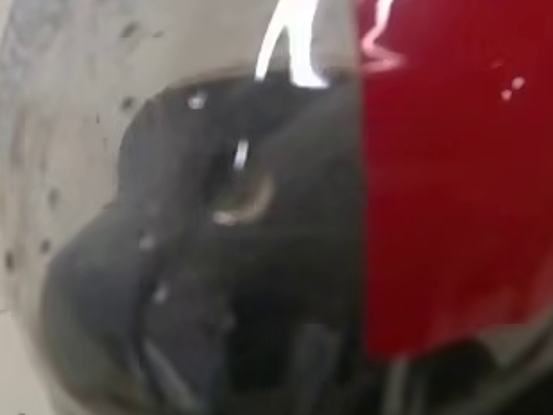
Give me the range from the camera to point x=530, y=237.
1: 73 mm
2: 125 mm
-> 2
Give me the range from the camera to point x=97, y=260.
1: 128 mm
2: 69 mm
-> 1
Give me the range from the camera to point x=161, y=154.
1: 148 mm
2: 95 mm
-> 1
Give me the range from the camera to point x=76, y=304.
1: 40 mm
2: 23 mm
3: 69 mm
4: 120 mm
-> 4
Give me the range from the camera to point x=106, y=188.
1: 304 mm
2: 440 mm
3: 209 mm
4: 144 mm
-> 4
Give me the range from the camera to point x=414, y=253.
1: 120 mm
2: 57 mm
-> 1
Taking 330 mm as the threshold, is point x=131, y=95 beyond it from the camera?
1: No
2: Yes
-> 1
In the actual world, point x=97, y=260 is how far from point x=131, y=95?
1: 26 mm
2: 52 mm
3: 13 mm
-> 2
